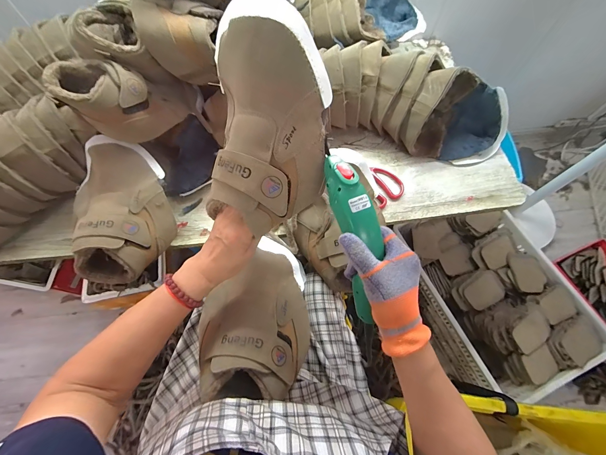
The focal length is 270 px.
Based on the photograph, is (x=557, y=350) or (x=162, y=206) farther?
(x=557, y=350)

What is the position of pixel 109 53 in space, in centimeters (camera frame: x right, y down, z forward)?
(-31.6, -28.4, 43.7)

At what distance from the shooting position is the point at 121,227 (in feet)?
1.49

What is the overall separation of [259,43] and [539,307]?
1.05 m

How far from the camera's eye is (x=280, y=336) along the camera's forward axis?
1.282 ft

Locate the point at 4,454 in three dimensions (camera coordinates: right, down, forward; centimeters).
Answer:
(-22.4, 17.0, 20.1)

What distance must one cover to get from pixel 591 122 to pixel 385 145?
1356mm

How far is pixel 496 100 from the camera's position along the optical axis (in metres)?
0.59

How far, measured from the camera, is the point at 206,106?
0.59 metres

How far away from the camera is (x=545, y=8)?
877 mm

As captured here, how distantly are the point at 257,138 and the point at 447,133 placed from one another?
540 mm

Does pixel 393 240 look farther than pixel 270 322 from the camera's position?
No

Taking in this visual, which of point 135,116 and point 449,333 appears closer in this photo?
point 135,116

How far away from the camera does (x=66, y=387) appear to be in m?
0.29

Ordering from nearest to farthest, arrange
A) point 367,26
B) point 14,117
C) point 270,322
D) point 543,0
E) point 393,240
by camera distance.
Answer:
point 393,240
point 270,322
point 14,117
point 367,26
point 543,0

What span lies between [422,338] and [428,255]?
27.54 inches

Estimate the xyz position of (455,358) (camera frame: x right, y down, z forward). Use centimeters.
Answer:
(51.7, 44.6, 90.7)

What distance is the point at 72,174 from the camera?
525mm

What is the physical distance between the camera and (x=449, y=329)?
34.02 inches

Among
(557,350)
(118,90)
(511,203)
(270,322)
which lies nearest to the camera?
(270,322)

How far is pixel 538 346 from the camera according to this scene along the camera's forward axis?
30.77 inches

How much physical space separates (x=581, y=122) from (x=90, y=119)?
1.94 metres

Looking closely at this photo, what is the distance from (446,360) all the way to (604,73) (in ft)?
4.61
